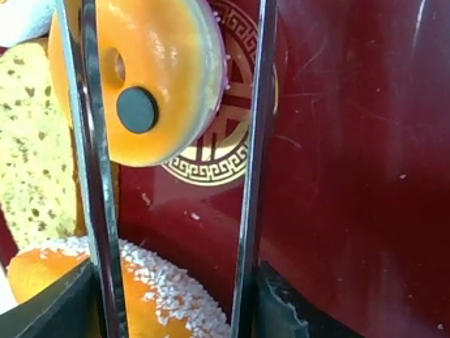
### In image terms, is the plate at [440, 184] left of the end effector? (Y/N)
N

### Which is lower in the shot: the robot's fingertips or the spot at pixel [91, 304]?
the spot at pixel [91, 304]

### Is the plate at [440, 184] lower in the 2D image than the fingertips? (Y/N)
N

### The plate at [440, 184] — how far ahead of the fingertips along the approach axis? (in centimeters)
1.7 centimeters

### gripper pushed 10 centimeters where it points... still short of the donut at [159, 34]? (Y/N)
N

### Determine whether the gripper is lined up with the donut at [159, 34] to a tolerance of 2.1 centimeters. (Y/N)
N

